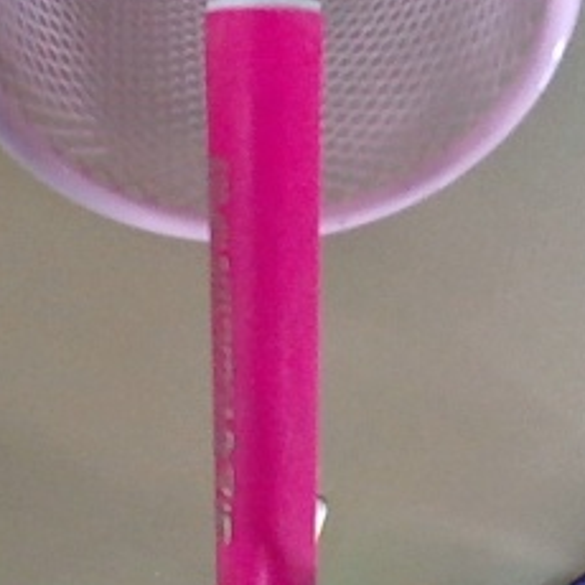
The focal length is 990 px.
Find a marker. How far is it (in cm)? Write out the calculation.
Position in the image: (265, 357)
Edges: (214, 414), (319, 414)
Size in the image = 319 - 214 = 105 px
True size: about 1.5 cm
Depth = focal length * true size / size in the image = 990 * 1.5 / 105 = 14.1 cm
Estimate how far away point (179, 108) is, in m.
0.182
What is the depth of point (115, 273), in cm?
32.9
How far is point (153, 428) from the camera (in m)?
0.418
